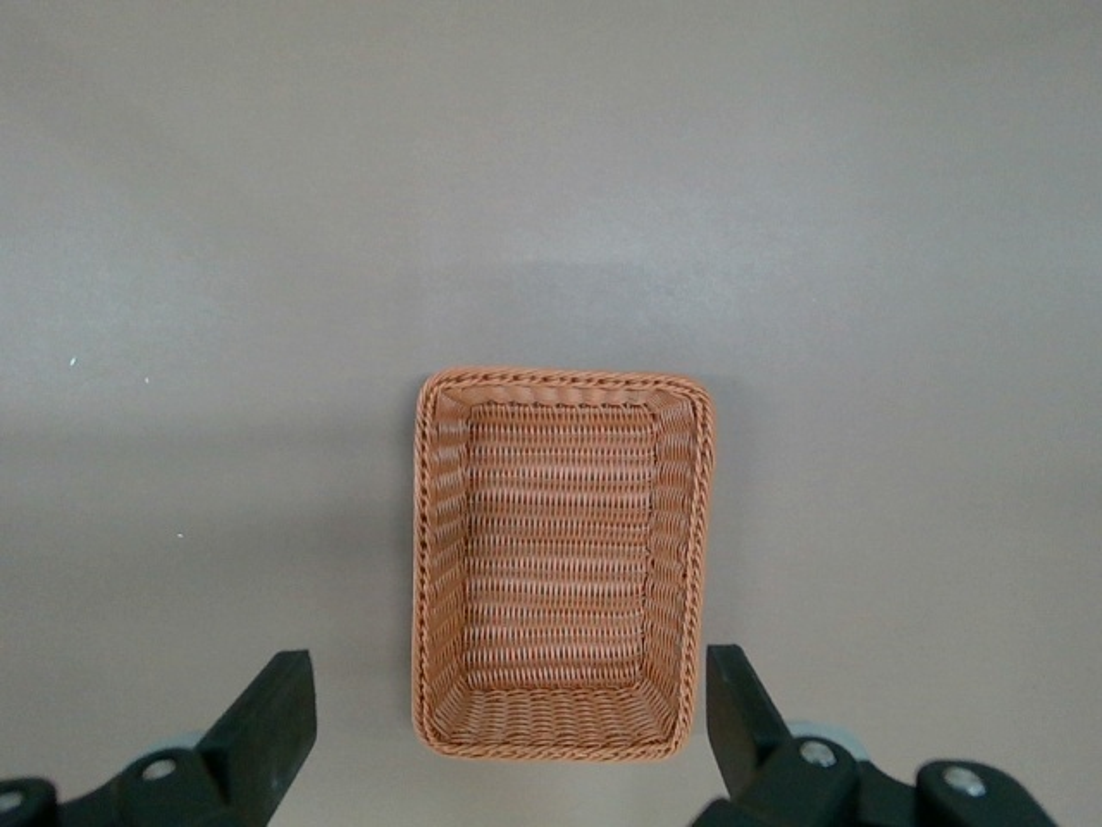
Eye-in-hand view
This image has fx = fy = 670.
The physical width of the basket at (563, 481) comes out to 9.4 in.
